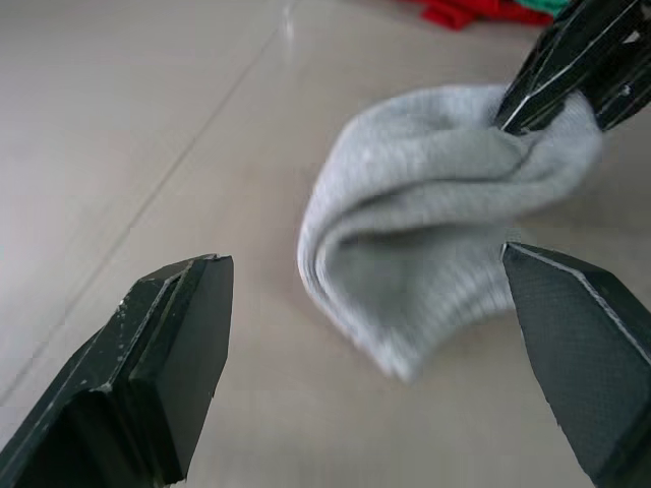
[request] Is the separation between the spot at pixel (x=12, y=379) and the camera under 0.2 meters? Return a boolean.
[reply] true
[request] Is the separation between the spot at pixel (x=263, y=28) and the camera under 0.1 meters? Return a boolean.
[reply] false
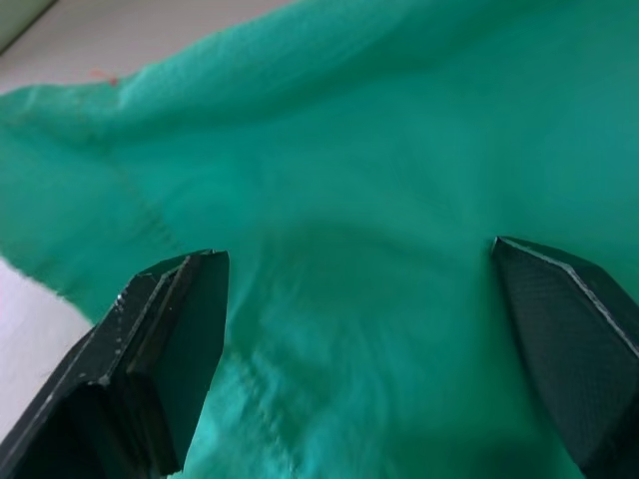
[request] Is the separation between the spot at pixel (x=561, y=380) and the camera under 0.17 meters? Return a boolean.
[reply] true
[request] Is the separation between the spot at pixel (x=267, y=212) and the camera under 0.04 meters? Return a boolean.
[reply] false
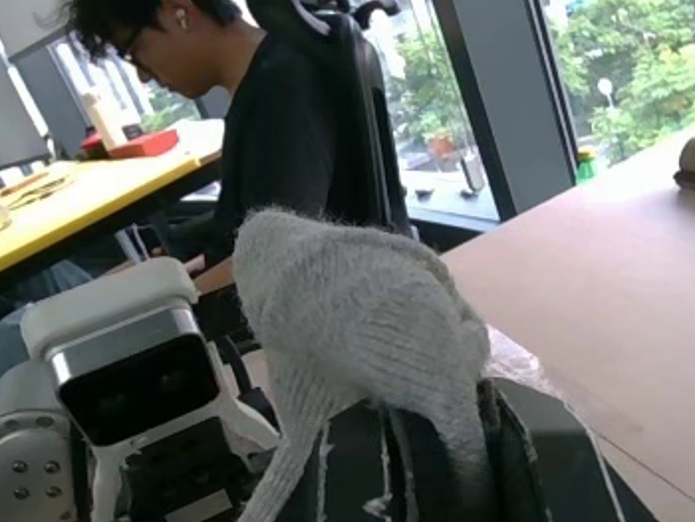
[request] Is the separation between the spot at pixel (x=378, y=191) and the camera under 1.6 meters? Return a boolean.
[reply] true
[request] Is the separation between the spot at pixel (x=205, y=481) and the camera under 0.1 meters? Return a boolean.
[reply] false
